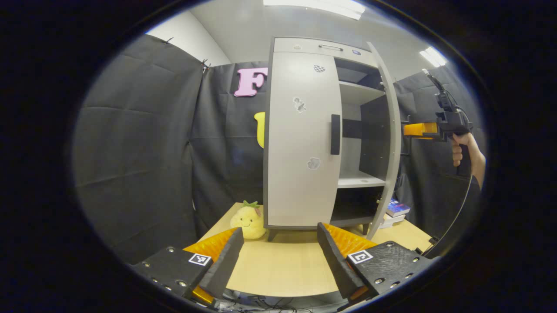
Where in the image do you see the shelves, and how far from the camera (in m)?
(359, 179), 0.579 m

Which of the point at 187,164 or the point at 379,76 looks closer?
the point at 379,76

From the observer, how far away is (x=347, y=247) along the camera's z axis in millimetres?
85

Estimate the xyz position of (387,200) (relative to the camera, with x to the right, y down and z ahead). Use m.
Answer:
(0.490, 0.214, 0.447)

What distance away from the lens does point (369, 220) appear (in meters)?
0.523

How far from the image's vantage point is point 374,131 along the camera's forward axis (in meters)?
0.574

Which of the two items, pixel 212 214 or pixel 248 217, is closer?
pixel 248 217

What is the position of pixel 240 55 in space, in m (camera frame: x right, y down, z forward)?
(-0.691, -2.190, 1.875)

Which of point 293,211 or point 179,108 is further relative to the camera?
point 179,108

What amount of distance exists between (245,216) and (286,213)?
0.199 meters

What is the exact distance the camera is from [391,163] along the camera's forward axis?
1.463 ft

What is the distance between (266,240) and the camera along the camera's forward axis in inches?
22.67

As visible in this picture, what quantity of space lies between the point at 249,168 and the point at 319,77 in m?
0.780

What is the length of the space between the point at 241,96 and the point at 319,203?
940 millimetres

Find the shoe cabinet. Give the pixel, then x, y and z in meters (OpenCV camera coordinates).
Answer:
(300, 139), at (0.080, -0.073, 0.470)

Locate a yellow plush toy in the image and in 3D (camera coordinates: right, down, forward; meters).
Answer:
(249, 221), at (-0.128, 0.326, 0.561)

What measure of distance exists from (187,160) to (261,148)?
21.64 inches

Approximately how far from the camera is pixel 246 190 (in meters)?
1.011

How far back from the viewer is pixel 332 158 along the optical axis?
473 mm

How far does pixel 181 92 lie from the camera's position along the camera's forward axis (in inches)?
27.73
